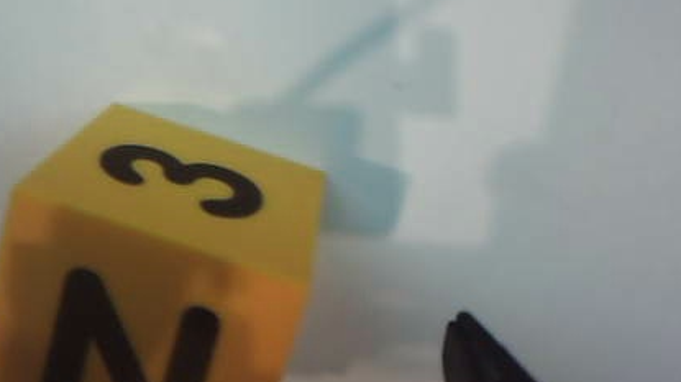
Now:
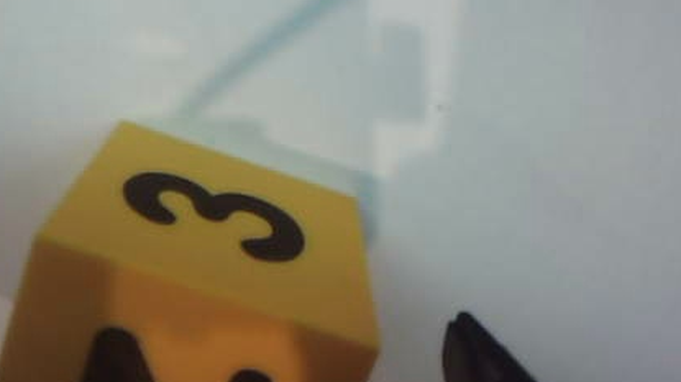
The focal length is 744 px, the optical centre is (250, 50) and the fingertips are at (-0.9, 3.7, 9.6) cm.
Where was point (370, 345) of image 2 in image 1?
[303, 284]
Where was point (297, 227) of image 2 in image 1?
[258, 192]
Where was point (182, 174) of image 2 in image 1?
[158, 147]
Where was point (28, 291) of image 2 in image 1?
[7, 236]
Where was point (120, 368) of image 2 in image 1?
[89, 303]
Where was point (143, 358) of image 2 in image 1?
[107, 295]
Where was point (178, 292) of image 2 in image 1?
[135, 237]
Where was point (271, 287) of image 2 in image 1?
[222, 237]
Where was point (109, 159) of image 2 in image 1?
[91, 134]
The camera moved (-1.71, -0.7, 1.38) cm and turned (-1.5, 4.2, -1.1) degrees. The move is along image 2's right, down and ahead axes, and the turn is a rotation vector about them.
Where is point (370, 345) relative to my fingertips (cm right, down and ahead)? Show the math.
Same point in image 1: (303, 284)
Lens distortion: small
Corrected for the turn = (303, 284) rotated by (1.5, -4.2, 1.1) degrees = (244, 263)
Parallax in x = 244 − 370 = -126 px
Pixels from centre = 244 − 250 = -6 px
Depth = (focal length × move right − pixels from centre × move ahead) ÷ parallax = (744 × (-1.71) − (-6) × 1.38) ÷ (-126) = (-1272.24 − (-8.28)) ÷ (-126) = -1263.96 ÷ (-126) = 10.0 cm
Right of the camera = (x − centre x) × depth ÷ focal length = (370 − 250) × 10.0 ÷ 744 = 1.6 cm
Down from the camera = (y − centre y) × depth ÷ focal length = (345 − 50) × 10.0 ÷ 744 = 4.0 cm
Offset = (right, down, depth) − fingertips = (1.6, 4.0, 10.0) − (-0.9, 3.7, 9.6) = (2.5, 0.3, 0.4) cm
If I closed now, would that point be between the fingertips? maybe
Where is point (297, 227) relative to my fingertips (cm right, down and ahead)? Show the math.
Same point in image 1: (258, 192)
Lens distortion: small
Corrected for the turn = (258, 192) rotated by (1.5, -4.2, 1.1) degrees = (201, 172)
Parallax in x = 201 − 297 = -96 px
Pixels from centre = 201 − 250 = -49 px
Depth = (focal length × move right − pixels from centre × move ahead) ÷ parallax = (744 × (-1.71) − (-49) × 1.38) ÷ (-96) = (-1272.24 − (-67.62)) ÷ (-96) = -1204.62 ÷ (-96) = 12.5 cm
Right of the camera = (x − centre x) × depth ÷ focal length = (297 − 250) × 12.5 ÷ 744 = 0.8 cm
Down from the camera = (y − centre y) × depth ÷ focal length = (227 − 50) × 12.5 ÷ 744 = 3.0 cm
Offset = (right, down, depth) − fingertips = (0.8, 3.0, 12.5) − (-0.9, 3.7, 9.6) = (1.7, -0.7, 2.9) cm
If I closed now, would that point be between the fingertips? no
